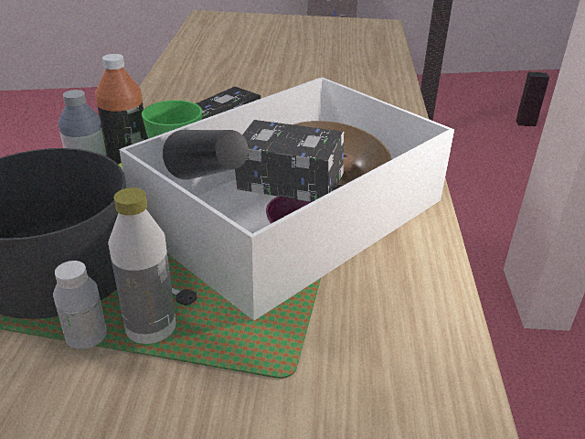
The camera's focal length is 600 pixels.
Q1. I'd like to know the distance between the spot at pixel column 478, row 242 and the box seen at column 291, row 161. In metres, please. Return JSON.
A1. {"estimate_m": 1.844}

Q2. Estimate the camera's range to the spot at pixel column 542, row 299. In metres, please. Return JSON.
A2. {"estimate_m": 1.934}

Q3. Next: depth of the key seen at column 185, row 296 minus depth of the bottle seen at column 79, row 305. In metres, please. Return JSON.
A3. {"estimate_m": 0.099}

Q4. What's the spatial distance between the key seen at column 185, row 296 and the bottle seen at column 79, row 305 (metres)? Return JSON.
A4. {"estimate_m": 0.135}

